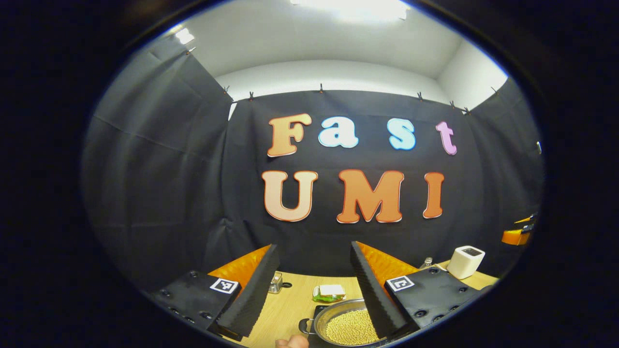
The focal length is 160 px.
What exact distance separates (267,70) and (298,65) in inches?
17.15

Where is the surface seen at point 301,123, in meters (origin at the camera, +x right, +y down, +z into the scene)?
(-0.049, -0.372, 0.933)

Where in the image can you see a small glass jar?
(275,282)

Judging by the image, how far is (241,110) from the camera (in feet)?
3.552

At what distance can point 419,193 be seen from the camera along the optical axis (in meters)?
0.665

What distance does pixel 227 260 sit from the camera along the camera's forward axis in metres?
0.663

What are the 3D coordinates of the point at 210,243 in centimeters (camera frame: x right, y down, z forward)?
(-52.7, 41.5, 62.5)

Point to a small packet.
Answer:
[330,292]

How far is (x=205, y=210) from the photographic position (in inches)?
26.66

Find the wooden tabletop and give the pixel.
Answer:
[289, 302]

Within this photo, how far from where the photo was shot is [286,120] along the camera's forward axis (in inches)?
38.01

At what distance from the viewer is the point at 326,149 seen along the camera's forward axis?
0.846m

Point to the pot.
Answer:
(346, 324)

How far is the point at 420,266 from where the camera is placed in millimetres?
540

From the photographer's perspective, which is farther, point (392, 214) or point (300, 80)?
point (300, 80)

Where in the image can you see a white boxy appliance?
[465, 261]

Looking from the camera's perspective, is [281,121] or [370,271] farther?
[281,121]

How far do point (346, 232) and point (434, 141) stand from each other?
0.813 meters

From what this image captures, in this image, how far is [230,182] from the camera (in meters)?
0.886

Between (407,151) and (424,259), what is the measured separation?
71.2cm

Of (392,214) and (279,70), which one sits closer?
(392,214)

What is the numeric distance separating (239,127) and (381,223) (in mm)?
1174
